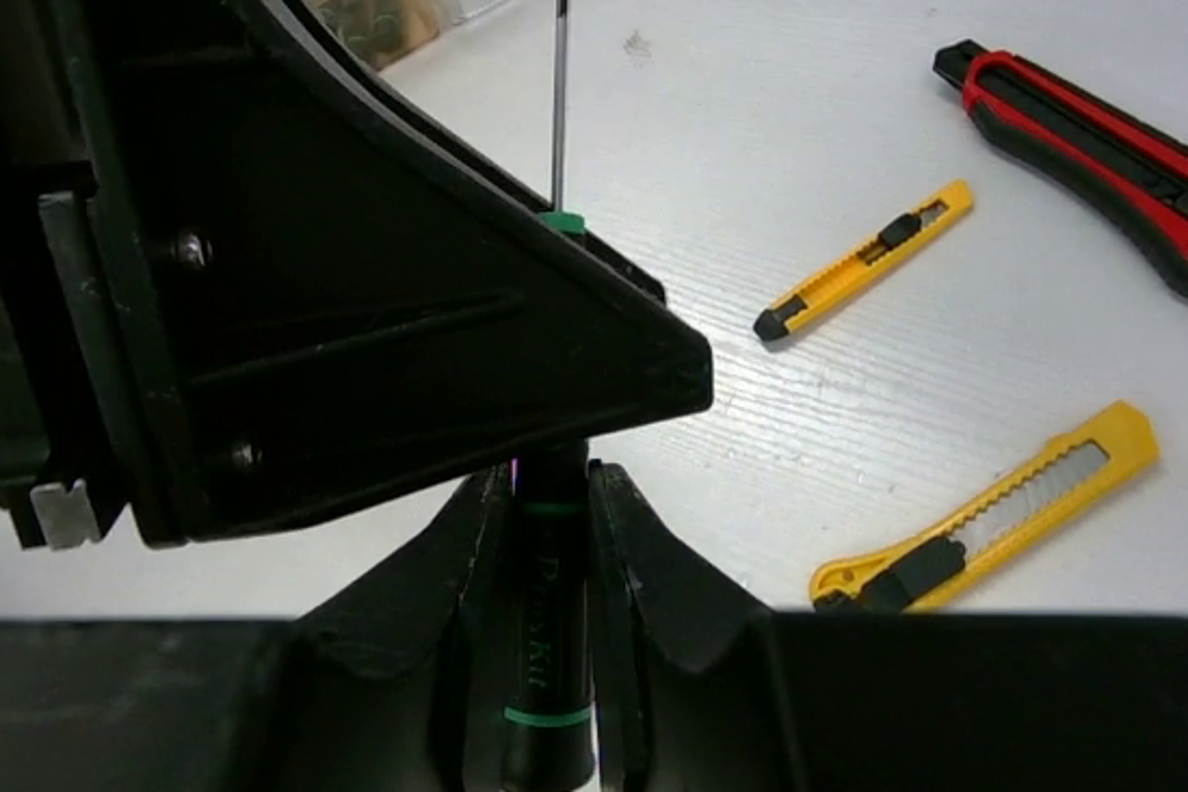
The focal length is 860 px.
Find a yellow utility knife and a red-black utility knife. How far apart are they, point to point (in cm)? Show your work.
Yellow utility knife: at (933, 217), depth ≈ 33.9 cm
Red-black utility knife: at (1173, 200), depth ≈ 29.7 cm
Offset in the image plane ≈ 6.7 cm
Depth offset = 33.9 - 29.7 = 4.2 cm
Distance = √(offset in the image plane² + depth offset²) = √(6.7² + 4.2²) = 7.9 cm
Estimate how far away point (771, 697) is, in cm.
3.5
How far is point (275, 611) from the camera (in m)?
0.40
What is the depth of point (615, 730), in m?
0.08
